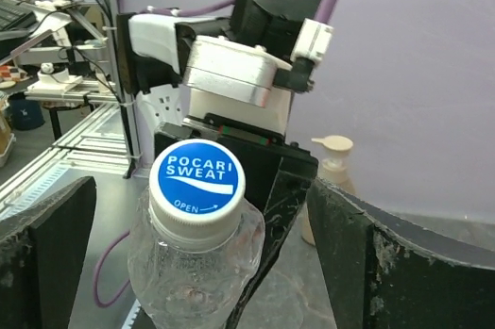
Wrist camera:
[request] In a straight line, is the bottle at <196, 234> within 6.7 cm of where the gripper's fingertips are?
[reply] yes
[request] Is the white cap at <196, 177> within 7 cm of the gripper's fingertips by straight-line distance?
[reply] yes
